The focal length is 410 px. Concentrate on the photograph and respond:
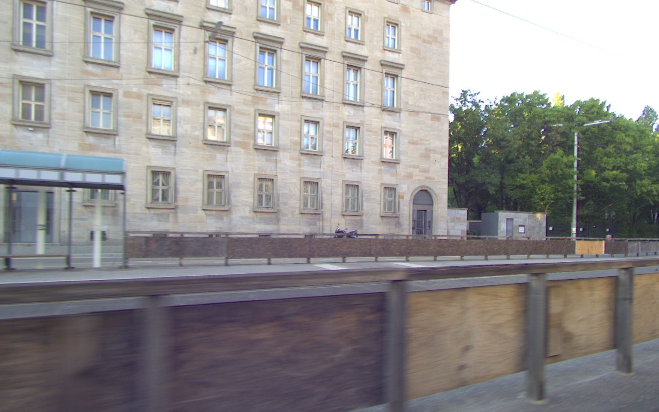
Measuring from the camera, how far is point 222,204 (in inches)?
1044

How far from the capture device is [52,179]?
11138 millimetres

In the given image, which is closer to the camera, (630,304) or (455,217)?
(630,304)

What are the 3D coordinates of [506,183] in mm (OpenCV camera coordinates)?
(16859, -2052, 39836)

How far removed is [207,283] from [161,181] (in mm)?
17508

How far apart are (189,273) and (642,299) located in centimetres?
922

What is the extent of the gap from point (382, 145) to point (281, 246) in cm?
2015

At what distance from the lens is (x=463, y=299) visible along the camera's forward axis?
838 centimetres

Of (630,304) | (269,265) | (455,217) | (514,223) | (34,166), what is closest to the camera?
(630,304)

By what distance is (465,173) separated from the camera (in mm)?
41656

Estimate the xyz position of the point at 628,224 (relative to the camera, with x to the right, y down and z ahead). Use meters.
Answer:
(35.93, 2.22, 50.76)

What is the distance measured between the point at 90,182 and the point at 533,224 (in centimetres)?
3915

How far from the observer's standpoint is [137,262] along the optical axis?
13743 mm

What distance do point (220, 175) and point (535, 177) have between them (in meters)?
31.5

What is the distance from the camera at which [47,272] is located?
32.3 ft

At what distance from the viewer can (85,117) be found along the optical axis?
2323cm

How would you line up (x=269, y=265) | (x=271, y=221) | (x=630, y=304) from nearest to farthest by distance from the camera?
(x=630, y=304) → (x=269, y=265) → (x=271, y=221)

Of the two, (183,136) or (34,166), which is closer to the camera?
(34,166)

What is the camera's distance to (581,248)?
21.9 meters

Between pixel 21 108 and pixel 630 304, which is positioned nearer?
pixel 630 304

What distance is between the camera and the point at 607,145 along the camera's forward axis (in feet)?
140

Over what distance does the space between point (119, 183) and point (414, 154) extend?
2546 centimetres

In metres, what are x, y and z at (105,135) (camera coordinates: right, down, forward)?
(-13.10, -3.96, 23.62)
